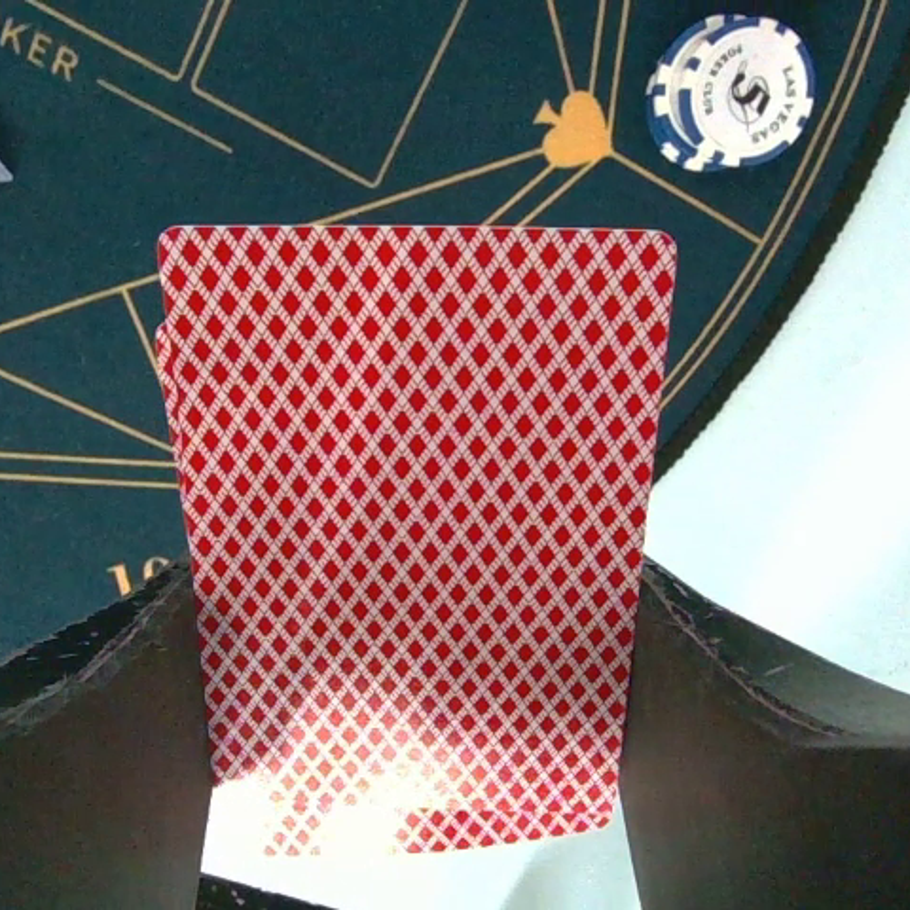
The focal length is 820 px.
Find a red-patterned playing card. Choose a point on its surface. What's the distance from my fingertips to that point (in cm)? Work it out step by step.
Where the fingertips would meet: pixel (414, 554), depth ~ 14.9 cm
Red-patterned playing card: pixel (414, 368), depth ~ 10.3 cm
Forward = object depth - fingertip depth = 10.3 - 14.9 = -4.6 cm
Right of the fingertips ~ 0.0 cm
Down from the fingertips ~ -2.9 cm
Distance = sqrt(forward**2 + right**2 + down**2) = sqrt((-4.6)**2 + 0.0**2 + (-2.9)**2) = 5.4 cm
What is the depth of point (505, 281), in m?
0.100
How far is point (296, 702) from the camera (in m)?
0.119
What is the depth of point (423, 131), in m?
0.242
